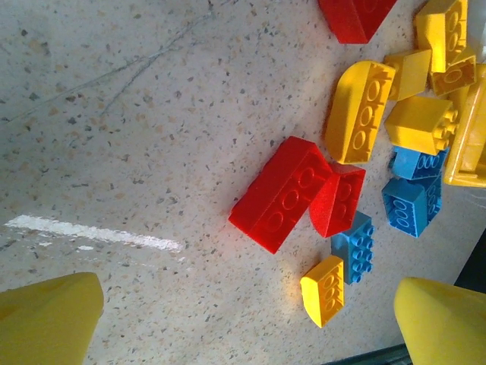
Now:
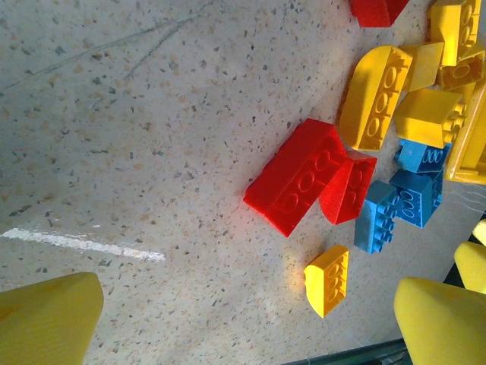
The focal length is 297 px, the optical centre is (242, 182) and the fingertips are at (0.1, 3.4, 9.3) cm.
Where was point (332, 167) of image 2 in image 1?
[317, 183]
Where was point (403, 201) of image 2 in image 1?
[397, 210]
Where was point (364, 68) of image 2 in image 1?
[346, 83]
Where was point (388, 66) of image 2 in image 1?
[370, 80]
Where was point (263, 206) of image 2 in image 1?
[248, 226]
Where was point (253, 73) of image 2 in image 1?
[230, 98]
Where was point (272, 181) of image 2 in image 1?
[255, 200]
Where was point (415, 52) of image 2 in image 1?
[401, 63]
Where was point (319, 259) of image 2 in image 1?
[314, 270]
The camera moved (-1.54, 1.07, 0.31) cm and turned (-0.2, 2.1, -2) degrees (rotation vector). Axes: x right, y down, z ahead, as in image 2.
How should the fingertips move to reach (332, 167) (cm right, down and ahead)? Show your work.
Same point in image 1: (317, 183)
Lens distortion: small
Corrected for the turn = (317, 183) rotated by (0.2, -2.1, 2) degrees = (305, 184)
Parallax in x = 305 − 332 = -27 px
Pixels from centre = 305 − 242 = 63 px
Depth = (focal length × move right − pixels from centre × move ahead) / parallax = (297 × (-1.54) − 63 × 0.31) / (-27) = (-457.38 − 19.53) / (-27) = -476.91 / (-27) = 17.7 cm
Right of the camera = (x − centre x) × depth / focal length = (332 − 242) × 17.7 / 297 = 5.4 cm
Down from the camera = (y − centre y) × depth / focal length = (167 − 182) × 17.7 / 297 = -0.9 cm
Offset = (right, down, depth) − fingertips = (5.4, -0.9, 17.7) − (0.1, 3.4, 9.3) = (5.3, -4.3, 8.4) cm
Would the fingertips close on that exact spot? no
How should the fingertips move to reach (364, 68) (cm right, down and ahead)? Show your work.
Same point in image 1: (346, 83)
Lens distortion: small
Corrected for the turn = (346, 83) rotated by (0.2, -2.1, 2) degrees = (337, 87)
Parallax in x = 337 − 364 = -27 px
Pixels from centre = 337 − 242 = 95 px
Depth = (focal length × move right − pixels from centre × move ahead) / parallax = (297 × (-1.54) − 95 × 0.31) / (-27) = (-457.38 − 29.45) / (-27) = -486.83 / (-27) = 18.0 cm
Right of the camera = (x − centre x) × depth / focal length = (364 − 242) × 18.0 / 297 = 7.4 cm
Down from the camera = (y − centre y) × depth / focal length = (68 − 182) × 18.0 / 297 = -6.9 cm
Offset = (right, down, depth) − fingertips = (7.4, -6.9, 18.0) − (0.1, 3.4, 9.3) = (7.3, -10.3, 8.7) cm
Would the fingertips close on that exact spot? no
